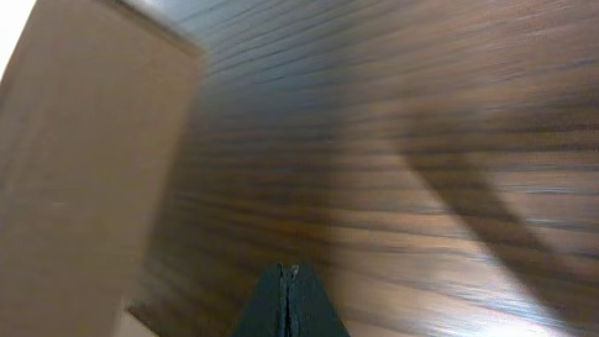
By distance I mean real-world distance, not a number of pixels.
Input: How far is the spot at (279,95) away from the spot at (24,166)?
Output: 10.6 centimeters
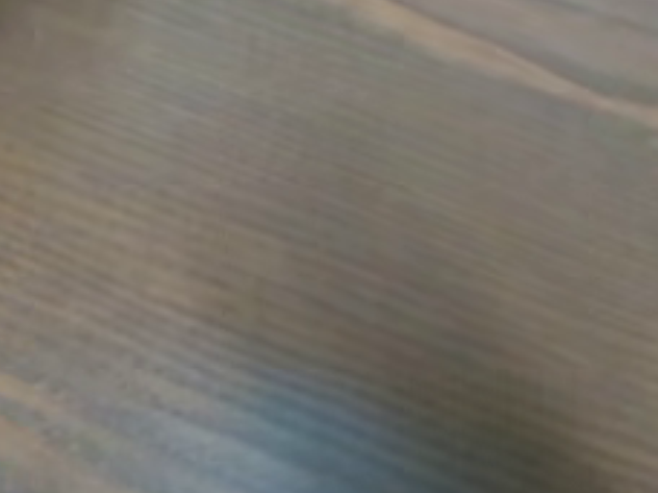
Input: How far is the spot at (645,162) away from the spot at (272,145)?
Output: 11.7 centimeters
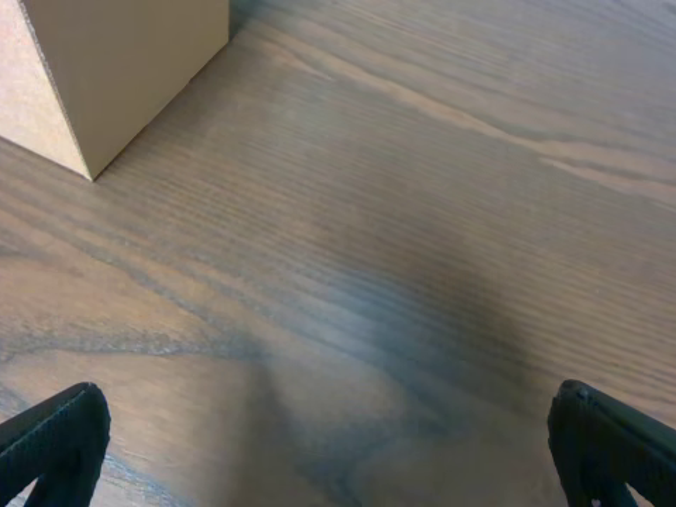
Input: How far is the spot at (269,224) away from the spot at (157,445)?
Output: 11.0 centimeters
